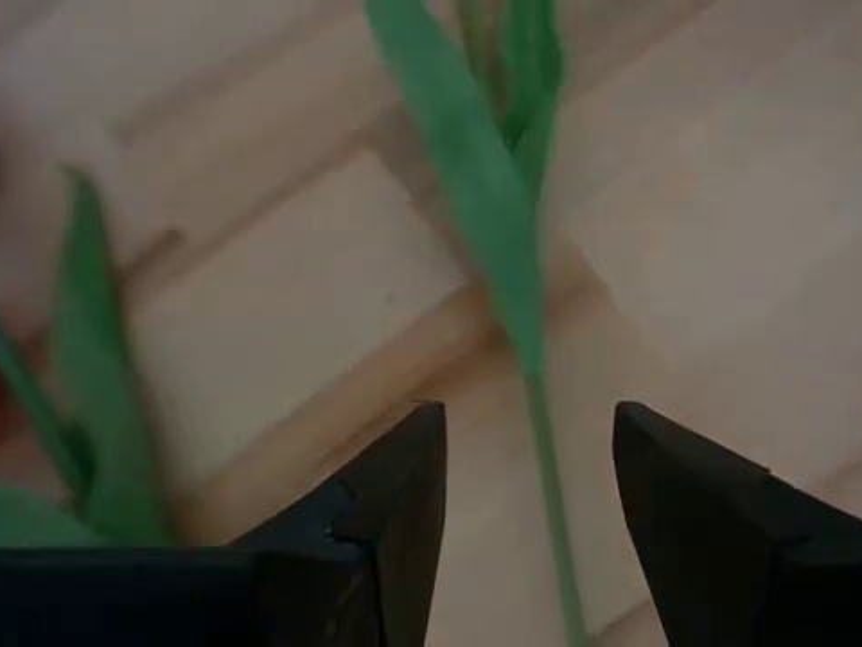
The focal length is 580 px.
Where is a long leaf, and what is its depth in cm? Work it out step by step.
Pixel: (124, 511)
Endpoints: (58, 372), (130, 356)
Span in pixels = √((130 - 58)² + (372 - 356)²) = 74 px
Actual span ≈ 1.8 cm
Depth = focal length · actual span / span in pixels = 580 · 1.8 / 74 = 14.1 cm
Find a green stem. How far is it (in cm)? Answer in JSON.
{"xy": [8, 369], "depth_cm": 14.1}
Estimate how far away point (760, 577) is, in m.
0.061
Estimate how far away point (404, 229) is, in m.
0.142
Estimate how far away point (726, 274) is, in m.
0.144
